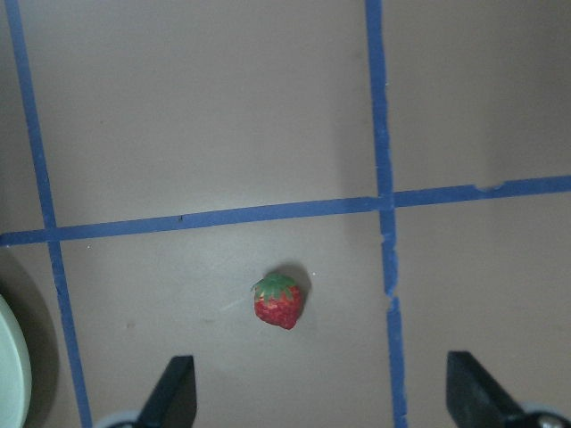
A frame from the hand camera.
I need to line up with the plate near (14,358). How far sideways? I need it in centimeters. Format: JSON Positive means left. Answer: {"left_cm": 21.1}
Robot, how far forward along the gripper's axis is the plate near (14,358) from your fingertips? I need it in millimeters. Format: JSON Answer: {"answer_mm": 131}
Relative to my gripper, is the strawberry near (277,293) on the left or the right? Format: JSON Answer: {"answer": "left"}
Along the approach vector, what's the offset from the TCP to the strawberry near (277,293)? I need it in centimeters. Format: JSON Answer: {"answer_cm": 10.3}
